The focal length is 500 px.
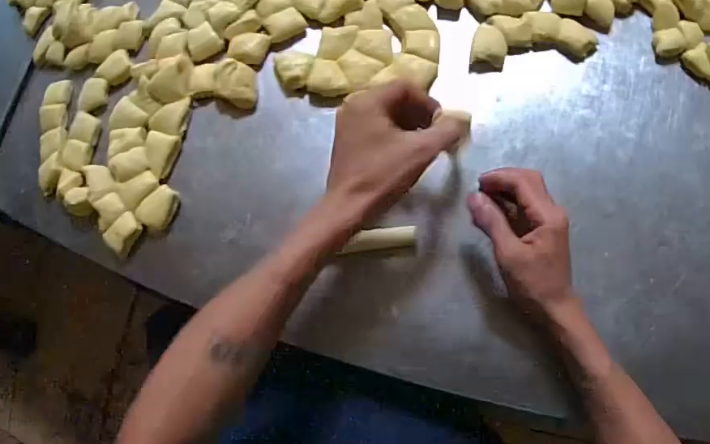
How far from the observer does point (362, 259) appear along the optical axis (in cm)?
43.6

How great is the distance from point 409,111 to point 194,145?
0.229 metres

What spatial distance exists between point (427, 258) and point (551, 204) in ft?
0.393

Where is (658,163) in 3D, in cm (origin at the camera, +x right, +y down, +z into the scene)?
(30.0, -5.8, 42.9)

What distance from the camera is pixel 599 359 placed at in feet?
1.138

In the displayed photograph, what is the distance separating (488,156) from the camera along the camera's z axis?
452 mm

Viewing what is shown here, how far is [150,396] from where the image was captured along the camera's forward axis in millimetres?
286

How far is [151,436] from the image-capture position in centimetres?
26.8

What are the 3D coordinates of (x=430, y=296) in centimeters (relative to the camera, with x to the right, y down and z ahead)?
(6.5, 6.5, 42.9)

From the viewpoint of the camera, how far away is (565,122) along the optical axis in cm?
45.0

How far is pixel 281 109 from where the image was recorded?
1.560ft

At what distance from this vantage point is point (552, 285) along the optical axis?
14.05 inches

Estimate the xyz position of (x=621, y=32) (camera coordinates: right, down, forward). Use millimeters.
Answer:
(284, -211, 461)

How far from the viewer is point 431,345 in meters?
0.411
